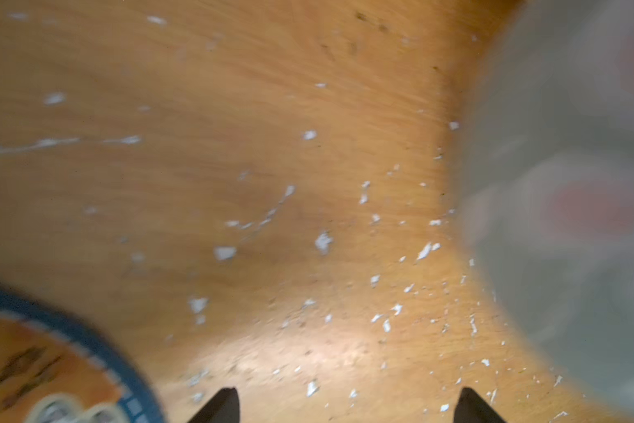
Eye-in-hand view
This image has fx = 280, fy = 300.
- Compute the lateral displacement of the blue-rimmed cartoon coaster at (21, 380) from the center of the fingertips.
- Probably 11.9 cm left.
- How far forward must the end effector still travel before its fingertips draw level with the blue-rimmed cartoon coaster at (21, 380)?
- Approx. 0.9 cm.
